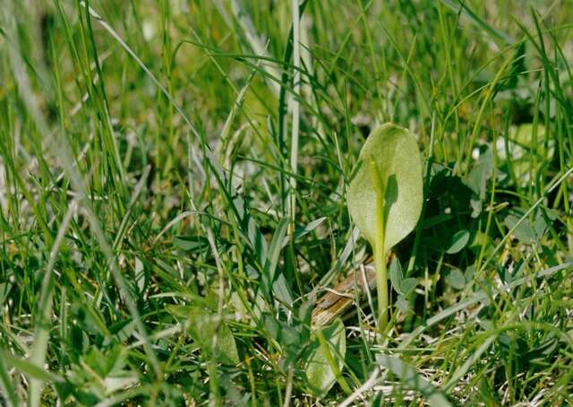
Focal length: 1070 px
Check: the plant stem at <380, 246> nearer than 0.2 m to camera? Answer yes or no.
no
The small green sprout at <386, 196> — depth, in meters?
That's 0.51 m.
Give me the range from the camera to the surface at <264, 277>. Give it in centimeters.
The surface at <264, 277> sits about 51 cm away.
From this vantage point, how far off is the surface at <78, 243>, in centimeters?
53 cm.
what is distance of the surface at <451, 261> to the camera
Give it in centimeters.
57 cm, roughly.
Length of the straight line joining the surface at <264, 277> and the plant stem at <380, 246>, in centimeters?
Just about 6 cm.
